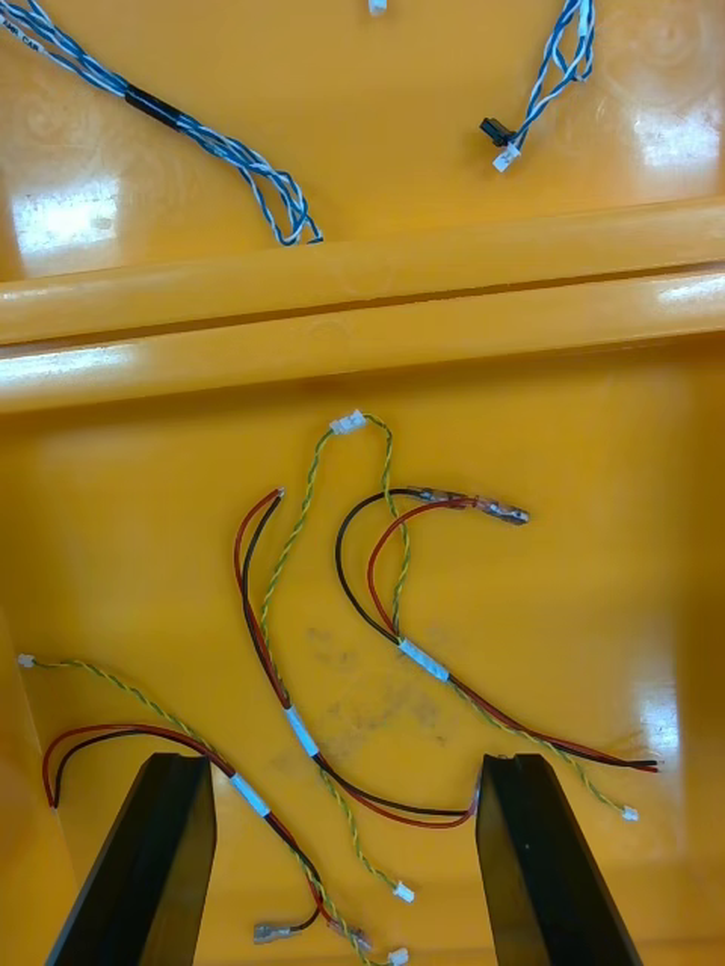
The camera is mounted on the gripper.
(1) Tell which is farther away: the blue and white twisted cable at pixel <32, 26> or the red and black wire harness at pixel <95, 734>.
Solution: The red and black wire harness.
